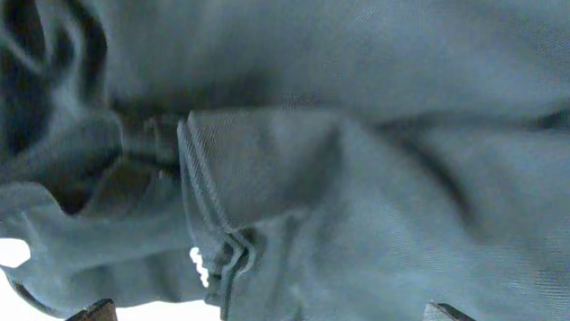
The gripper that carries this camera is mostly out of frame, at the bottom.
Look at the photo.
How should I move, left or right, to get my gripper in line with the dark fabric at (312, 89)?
From what I can see, right.

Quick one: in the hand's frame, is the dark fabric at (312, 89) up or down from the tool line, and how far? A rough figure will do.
Go 4 centimeters up.

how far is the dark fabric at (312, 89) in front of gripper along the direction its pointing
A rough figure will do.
9 centimeters along the approach axis.

